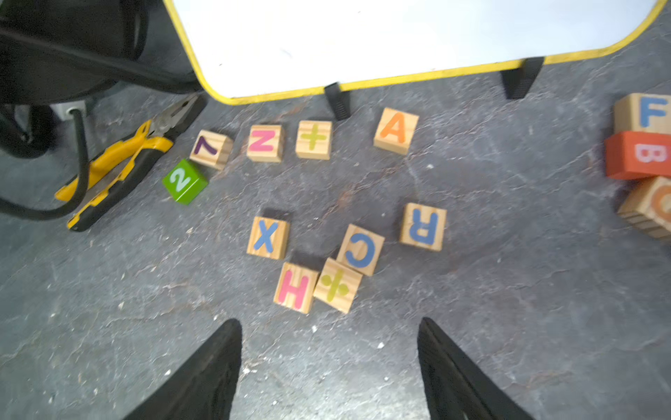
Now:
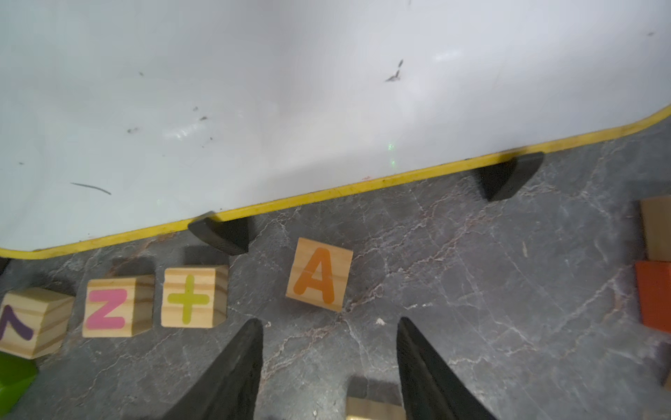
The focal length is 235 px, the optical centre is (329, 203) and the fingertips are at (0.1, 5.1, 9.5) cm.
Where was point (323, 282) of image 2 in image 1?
[399, 131]
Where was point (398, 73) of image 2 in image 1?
out of view
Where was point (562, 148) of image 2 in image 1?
[557, 61]
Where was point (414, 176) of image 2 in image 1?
[462, 71]
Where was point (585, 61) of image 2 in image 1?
out of view
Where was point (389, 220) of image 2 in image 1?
[441, 109]
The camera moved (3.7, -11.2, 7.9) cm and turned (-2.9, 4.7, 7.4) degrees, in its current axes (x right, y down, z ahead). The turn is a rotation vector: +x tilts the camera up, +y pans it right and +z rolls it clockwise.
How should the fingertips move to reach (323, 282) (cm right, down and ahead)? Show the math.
In image 1: (399, 131)
Lens distortion: small, but non-square pixels can throw off triangulation
Depth by eye ≈ 12.2 cm
Right of the camera ≈ -0.3 cm
Down from the camera ≈ 3.8 cm
From the fingertips = (right, down, depth) - fingertips = (-0.3, 3.8, 12.2) - (0.1, 5.1, 9.5) = (-0.4, -1.3, 2.7) cm
Would the fingertips close on that exact spot? no
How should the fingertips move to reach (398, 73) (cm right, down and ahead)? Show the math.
In image 1: out of view, so can't triangulate
Depth by eye ≈ 9.0 cm
Right of the camera ≈ 2.7 cm
Down from the camera ≈ -4.6 cm
From the fingertips = (right, down, depth) - fingertips = (2.7, -4.6, 9.0) - (0.1, 5.1, 9.5) = (2.6, -9.7, -0.5) cm
Would the fingertips close on that exact spot? no
